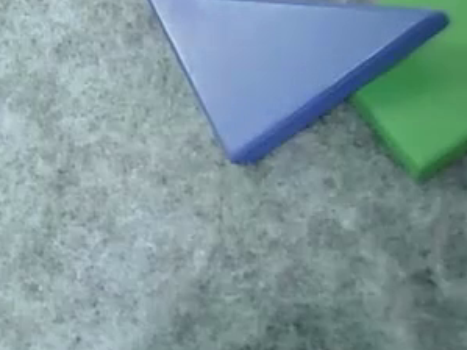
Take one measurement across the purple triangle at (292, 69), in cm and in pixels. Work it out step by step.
Actual span ≈ 2.8 cm
Edges: (288, 140), (297, 1)
Span in pixels = sqrt((297 - 288)^2 + (140 - 1)^2) = 139 px
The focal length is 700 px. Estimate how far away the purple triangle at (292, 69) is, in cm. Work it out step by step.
Distance from the camera = focal length * actual span / span in pixels = 700 * 2.8 / 139 = 14.1 cm
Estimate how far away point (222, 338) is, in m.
0.151
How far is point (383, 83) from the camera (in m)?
0.143
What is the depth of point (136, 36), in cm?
17.1
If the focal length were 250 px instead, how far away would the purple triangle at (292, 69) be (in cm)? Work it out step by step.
Distance from the camera = focal length * actual span / span in pixels = 250 * 2.8 / 139 = 5.0 cm
